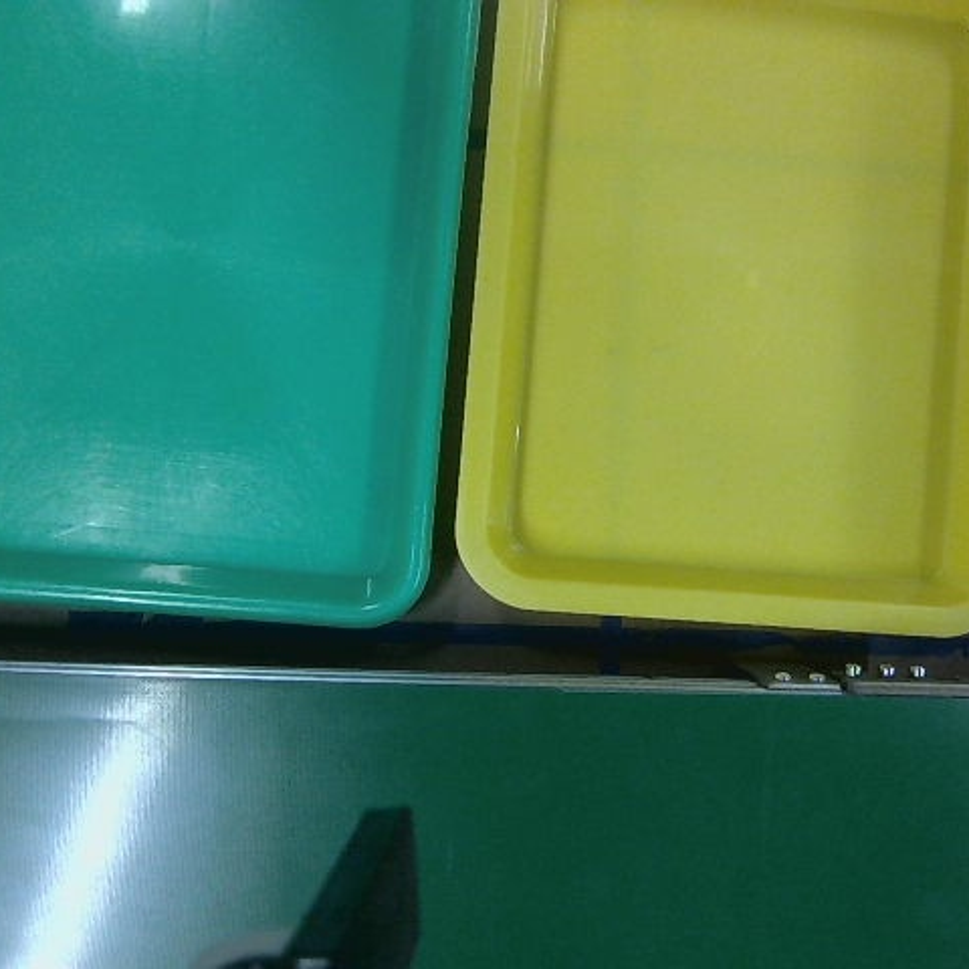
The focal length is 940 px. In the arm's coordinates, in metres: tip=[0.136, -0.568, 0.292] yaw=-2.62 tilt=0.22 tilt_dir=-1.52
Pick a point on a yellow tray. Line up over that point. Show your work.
Yellow tray: at (751, 372)
Spot straight below the gripper: (598, 671)
Gap right in the image ~ 0.080 m
Gap up in the image ~ 0.137 m
Image right, in the arm's axes = (cos(yaw), sin(yaw)) = (cos(-2.62), sin(-2.62)) = (-0.867, -0.498)
Image up, in the arm's axes = (-sin(yaw), cos(yaw)) = (0.498, -0.867)
Move = gap right * image right + gap up * image up = 0.080 * (-0.867, -0.498) + 0.137 * (0.498, -0.867) = (-0.001, -0.159) m
Goal = tip + move = (0.136, -0.568) + (-0.001, -0.159) = (0.135, -0.727) m
Distance to move = sqrt((-0.001)**2 + (-0.159)**2) = 0.159 m
Lined up before moving (within 0.02 m)? 0.159 >= 0.02, so no
